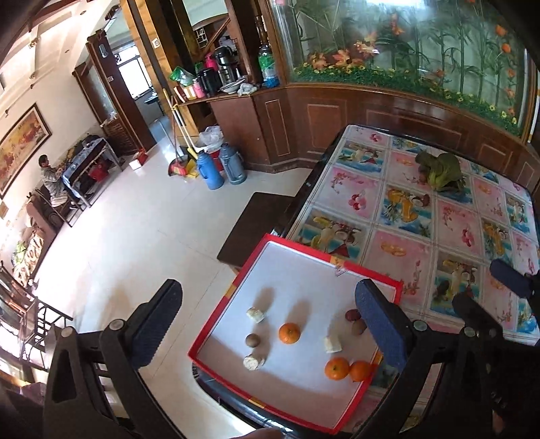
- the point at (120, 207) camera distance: 2.06 metres
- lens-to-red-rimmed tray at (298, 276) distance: 0.35 metres
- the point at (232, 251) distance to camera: 0.75 metres
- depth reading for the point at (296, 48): 1.00 metres
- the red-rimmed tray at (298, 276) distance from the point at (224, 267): 1.01 metres
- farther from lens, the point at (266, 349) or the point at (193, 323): the point at (193, 323)
